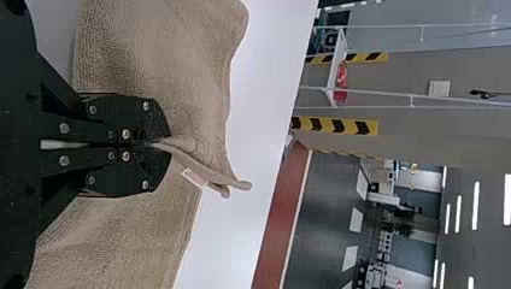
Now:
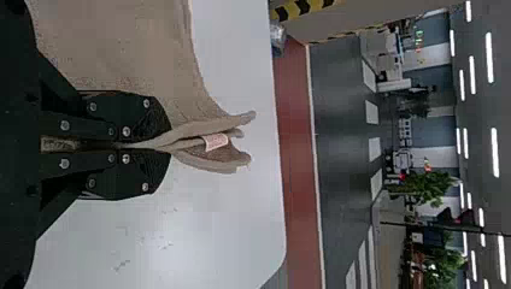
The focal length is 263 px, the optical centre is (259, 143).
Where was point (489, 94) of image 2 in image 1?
[471, 241]
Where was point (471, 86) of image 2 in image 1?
[456, 224]
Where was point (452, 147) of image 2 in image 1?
[428, 278]
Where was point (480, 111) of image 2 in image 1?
[460, 253]
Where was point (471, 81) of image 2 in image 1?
[456, 219]
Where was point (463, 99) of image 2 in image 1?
[446, 232]
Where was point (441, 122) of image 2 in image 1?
[422, 247]
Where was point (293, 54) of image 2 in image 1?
[296, 155]
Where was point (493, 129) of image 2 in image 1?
[470, 278]
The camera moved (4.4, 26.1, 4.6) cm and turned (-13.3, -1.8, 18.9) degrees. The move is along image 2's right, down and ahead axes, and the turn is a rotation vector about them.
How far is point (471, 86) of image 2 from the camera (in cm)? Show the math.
In image 1: (456, 224)
Lens distortion: small
Corrected for the turn = (456, 224) rotated by (13.3, 1.8, -18.9) degrees = (472, 94)
Disparity in y = 94 − 86 = 8 px, too small to triangulate
Depth ≈ 811.0 cm
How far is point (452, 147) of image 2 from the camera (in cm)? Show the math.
In image 1: (428, 278)
Lens distortion: small
Corrected for the turn = (428, 278) rotated by (13.3, 1.8, -18.9) degrees = (453, 152)
Disparity in y = 152 − 147 = 5 px, too small to triangulate
Depth ≈ 1105.8 cm
